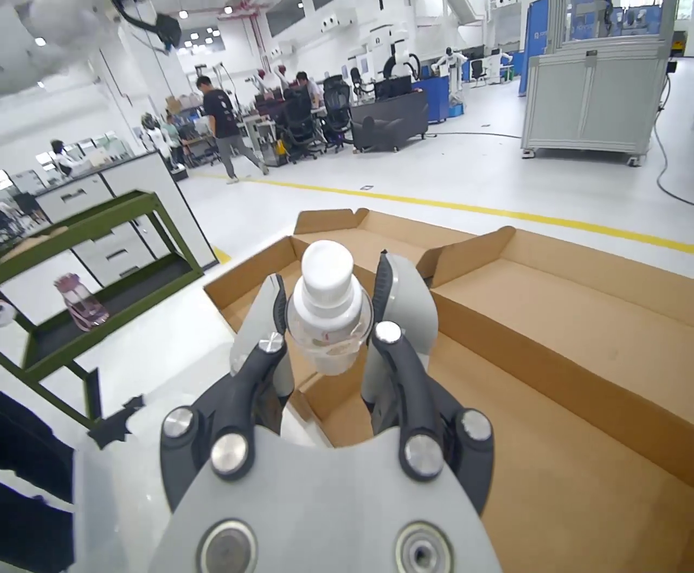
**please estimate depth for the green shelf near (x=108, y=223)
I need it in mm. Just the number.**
796

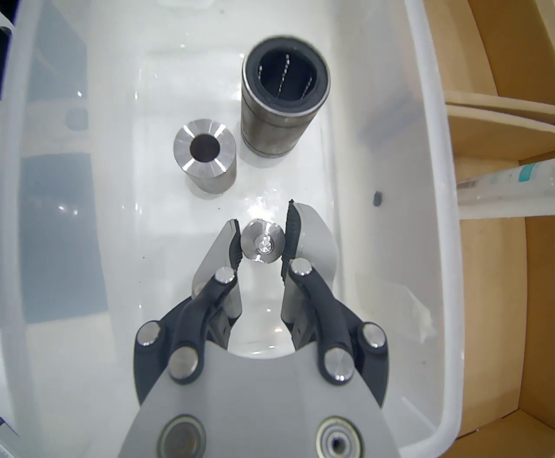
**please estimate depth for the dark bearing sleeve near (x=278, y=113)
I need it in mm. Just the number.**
113

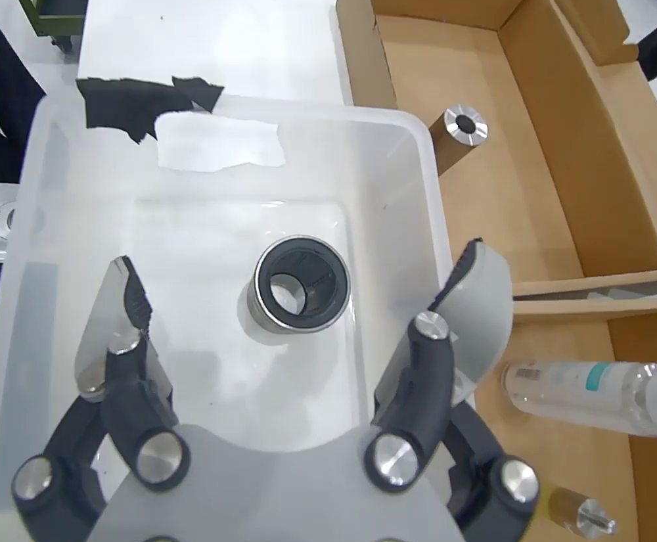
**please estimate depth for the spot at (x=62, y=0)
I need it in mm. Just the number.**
705

